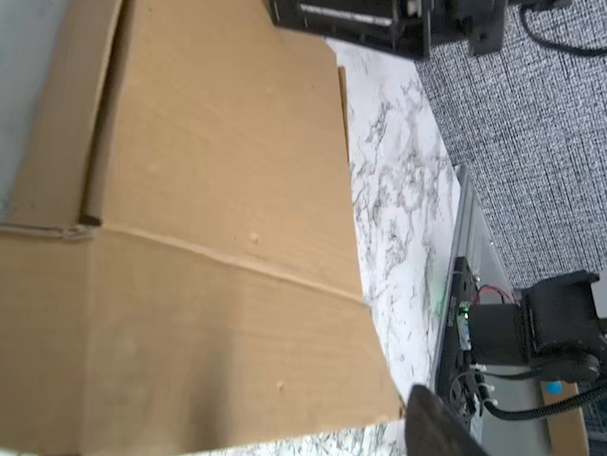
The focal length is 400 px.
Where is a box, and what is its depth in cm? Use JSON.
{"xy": [202, 186], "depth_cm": 13.3}
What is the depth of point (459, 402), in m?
0.400
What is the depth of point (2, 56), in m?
0.146
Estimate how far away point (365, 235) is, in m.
0.340
